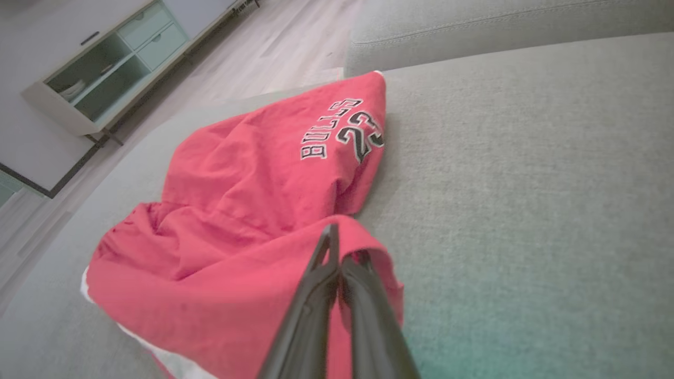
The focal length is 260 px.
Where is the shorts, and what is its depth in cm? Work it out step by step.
Pixel: (247, 210)
Edges: (92, 301), (363, 203)
Apparent span = √((363 − 92)² + (301 − 203)²) = 288 px
Real span ≈ 20.1 cm
Depth = focal length × real span ÷ apparent span = 260 × 20.1 ÷ 288 = 18.1 cm
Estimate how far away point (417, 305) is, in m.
0.137
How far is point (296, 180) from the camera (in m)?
0.174
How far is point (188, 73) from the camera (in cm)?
205.0
